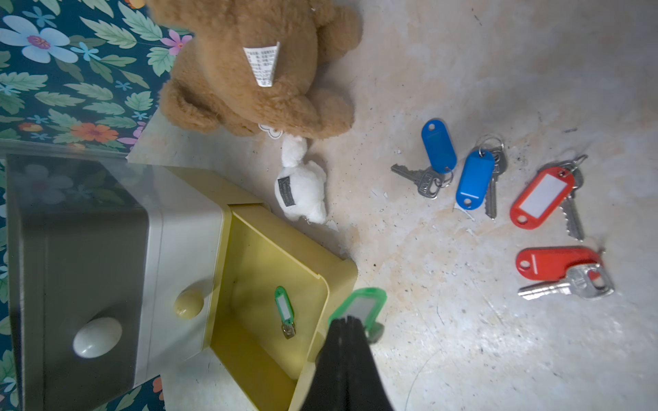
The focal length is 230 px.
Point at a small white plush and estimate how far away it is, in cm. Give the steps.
Location: (302, 192)
Edge pixels: (275, 179), (326, 179)
Size in the image = 326 - 275 = 51 px
Real size ≈ 5.9 cm
Distance from the camera = focal length · real size / size in the image = 230 · 5.9 / 51 = 26.6 cm
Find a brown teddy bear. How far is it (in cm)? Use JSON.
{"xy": [256, 71], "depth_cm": 17.3}
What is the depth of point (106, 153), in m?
0.690
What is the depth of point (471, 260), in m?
0.202
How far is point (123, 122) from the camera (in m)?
0.611
